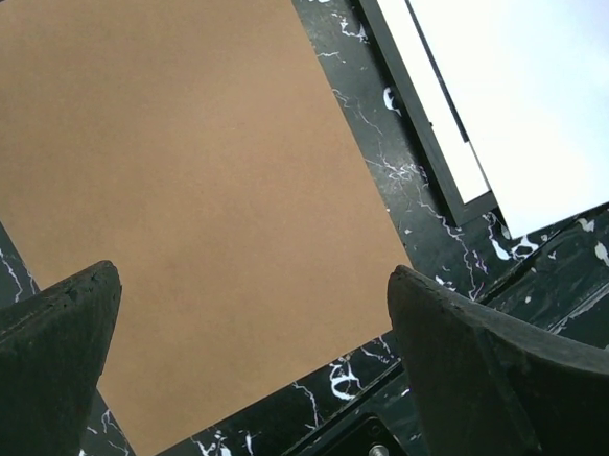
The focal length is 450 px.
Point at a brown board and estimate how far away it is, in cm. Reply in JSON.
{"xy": [130, 93], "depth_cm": 37.9}
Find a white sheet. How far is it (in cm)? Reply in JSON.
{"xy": [570, 41], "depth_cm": 42.1}
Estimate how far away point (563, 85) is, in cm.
42.3
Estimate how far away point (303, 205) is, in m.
0.405
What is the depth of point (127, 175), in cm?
38.4
